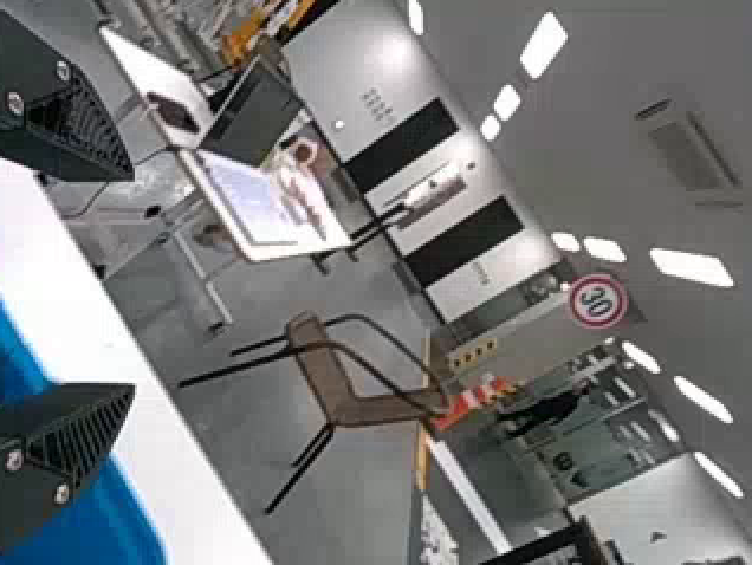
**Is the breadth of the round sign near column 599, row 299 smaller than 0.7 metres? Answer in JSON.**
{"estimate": true}

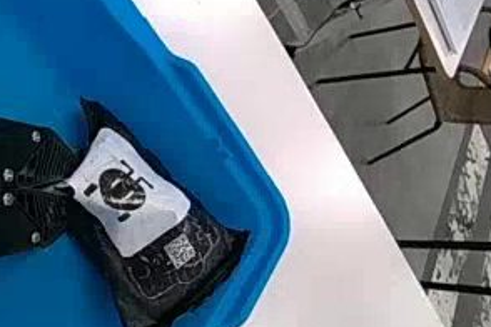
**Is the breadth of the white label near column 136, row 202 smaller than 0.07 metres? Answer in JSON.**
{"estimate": true}

